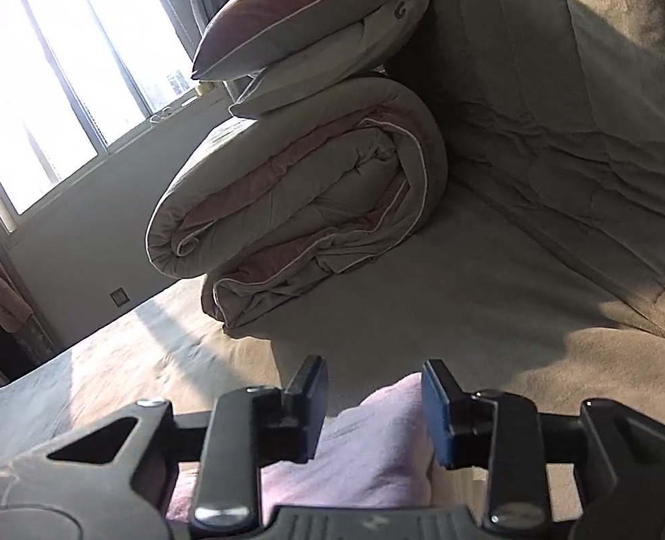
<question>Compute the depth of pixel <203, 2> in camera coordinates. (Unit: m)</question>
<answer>1.86 meters</answer>
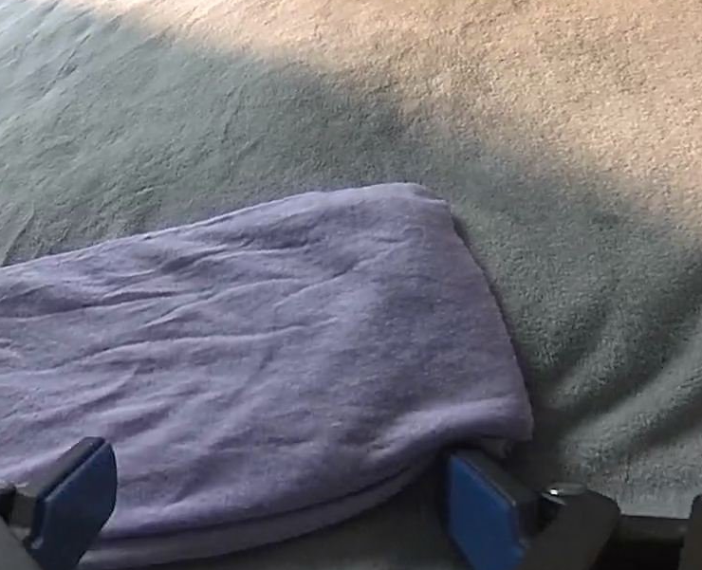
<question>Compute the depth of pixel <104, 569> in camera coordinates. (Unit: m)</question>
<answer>0.16 meters</answer>
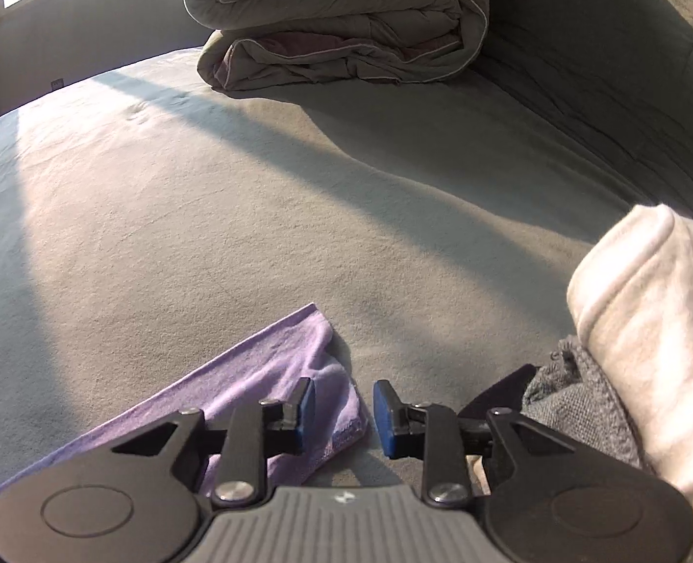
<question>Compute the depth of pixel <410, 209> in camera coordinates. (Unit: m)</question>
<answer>0.29 meters</answer>
